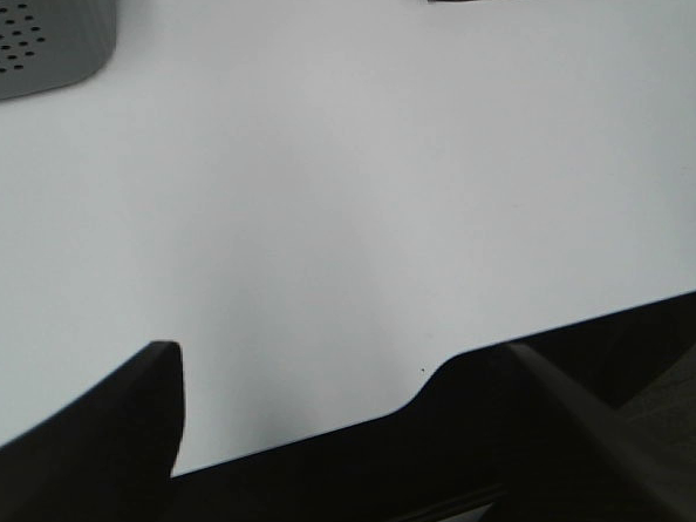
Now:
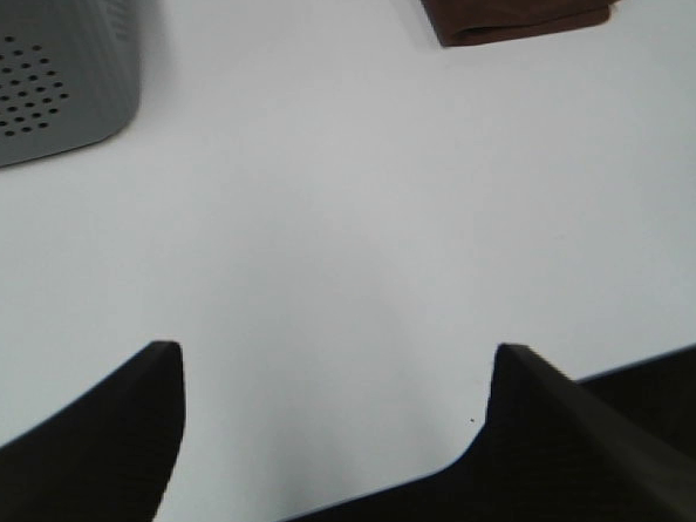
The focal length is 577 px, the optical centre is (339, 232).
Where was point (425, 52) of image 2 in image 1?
[413, 7]
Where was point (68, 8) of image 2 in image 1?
out of view
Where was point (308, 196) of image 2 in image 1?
[286, 153]
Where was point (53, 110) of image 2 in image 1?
[29, 53]
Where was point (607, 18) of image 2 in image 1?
out of view
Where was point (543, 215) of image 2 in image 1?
[509, 185]
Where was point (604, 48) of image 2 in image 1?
[587, 15]
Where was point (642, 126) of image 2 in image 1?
[613, 100]
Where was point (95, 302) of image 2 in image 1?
[75, 249]
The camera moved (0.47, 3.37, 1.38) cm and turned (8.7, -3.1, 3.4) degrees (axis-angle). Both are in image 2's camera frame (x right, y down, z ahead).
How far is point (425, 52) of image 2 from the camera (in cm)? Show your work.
Match in image 1: (413, 7)
Lens distortion: small
Without the rotation = (413, 7) rotated by (-8.7, 3.1, -3.4) degrees = (430, 97)
Parallax in y = 97 - 52 = 45 px
Pixels from centre = 97 - 232 = -135 px
Depth = (focal length · move down - pixels from centre · move ahead) / parallax = (577 · 3.37 - (-135) · 1.38) / 45 = (1944.49 - (-186.3)) / 45 = 2130.79 / 45 = 47.4 cm
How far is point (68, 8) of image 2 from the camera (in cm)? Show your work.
Match in image 1: out of view, so can't triangulate
Depth by eye ≈ 31.9 cm
